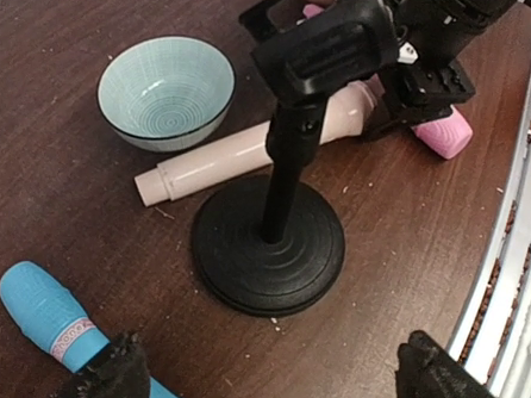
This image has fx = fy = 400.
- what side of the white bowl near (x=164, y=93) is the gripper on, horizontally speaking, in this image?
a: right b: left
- a
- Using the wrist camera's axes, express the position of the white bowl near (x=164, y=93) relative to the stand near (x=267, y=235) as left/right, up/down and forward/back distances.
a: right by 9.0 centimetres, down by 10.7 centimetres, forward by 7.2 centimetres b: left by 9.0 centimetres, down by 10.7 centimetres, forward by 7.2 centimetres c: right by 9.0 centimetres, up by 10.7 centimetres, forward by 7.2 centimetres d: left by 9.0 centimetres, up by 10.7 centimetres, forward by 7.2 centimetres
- d
